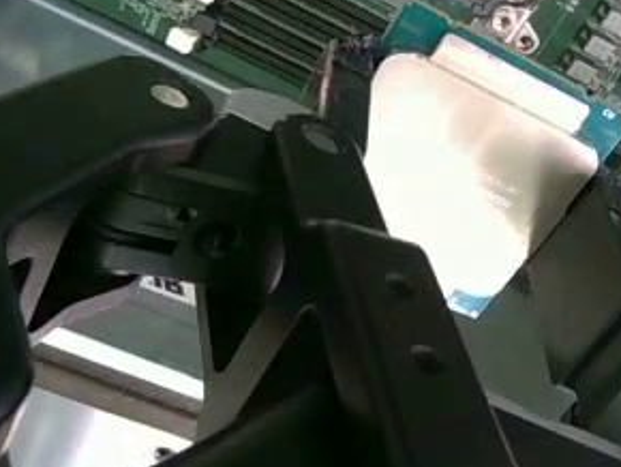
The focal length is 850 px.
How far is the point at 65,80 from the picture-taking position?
101 mm

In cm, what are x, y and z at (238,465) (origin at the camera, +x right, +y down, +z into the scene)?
(-0.6, 1.9, 7.0)

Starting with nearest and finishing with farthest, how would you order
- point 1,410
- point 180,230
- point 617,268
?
1. point 1,410
2. point 180,230
3. point 617,268

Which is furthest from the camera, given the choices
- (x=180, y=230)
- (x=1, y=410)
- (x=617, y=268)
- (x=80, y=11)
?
(x=80, y=11)

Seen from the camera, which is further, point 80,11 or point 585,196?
point 80,11

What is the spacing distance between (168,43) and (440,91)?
6.65 inches

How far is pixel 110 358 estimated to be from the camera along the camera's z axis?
19.0 centimetres

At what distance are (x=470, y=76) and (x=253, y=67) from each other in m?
0.179

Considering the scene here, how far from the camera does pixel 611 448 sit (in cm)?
9.2

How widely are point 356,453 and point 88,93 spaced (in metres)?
0.054

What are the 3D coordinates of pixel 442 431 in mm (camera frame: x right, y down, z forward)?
(11, 17, 71)

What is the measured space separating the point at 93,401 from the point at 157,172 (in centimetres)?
10.8

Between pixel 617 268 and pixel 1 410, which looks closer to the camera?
pixel 1 410

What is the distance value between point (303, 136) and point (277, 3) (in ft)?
0.624

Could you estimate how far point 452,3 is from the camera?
0.284 m

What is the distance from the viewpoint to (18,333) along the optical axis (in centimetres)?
7.0

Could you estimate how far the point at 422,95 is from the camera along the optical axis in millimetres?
139

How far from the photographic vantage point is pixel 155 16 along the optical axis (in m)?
0.302

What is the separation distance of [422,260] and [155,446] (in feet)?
1.130

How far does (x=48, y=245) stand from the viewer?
0.092m

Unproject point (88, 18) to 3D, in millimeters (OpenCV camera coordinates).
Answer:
(-77, -75, 302)

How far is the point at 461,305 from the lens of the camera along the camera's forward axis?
0.166 m
